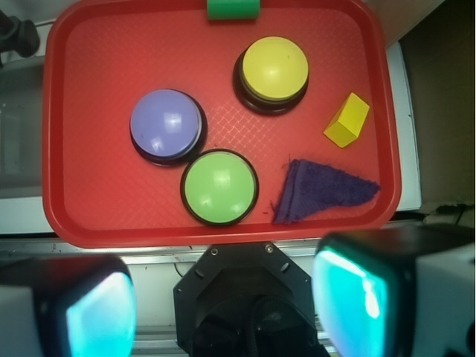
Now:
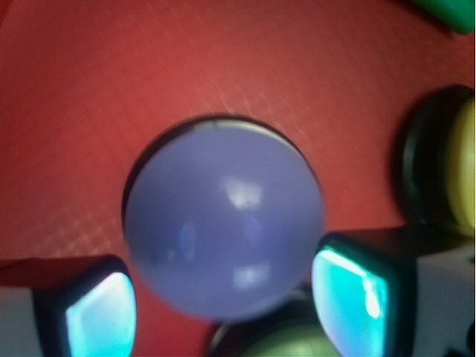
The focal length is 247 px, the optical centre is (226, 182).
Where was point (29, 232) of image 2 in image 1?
[97, 162]
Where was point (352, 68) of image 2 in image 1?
[206, 59]
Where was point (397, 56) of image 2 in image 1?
[225, 46]
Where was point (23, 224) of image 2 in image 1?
[94, 160]
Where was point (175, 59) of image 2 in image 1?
[136, 80]
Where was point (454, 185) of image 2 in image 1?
[248, 84]
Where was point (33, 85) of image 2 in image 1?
[85, 105]
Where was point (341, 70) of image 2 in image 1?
[201, 61]
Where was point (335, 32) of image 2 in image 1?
[195, 48]
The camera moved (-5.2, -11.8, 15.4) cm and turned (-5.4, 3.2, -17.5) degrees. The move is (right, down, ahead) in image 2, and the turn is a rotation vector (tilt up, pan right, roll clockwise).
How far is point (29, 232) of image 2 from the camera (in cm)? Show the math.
Same point in image 1: (97, 162)
Lens distortion: too large to triangulate
Depth: about 11.1 cm
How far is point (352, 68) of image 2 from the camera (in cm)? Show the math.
Same point in image 1: (206, 59)
Lens distortion: too large to triangulate
Depth: about 11.7 cm
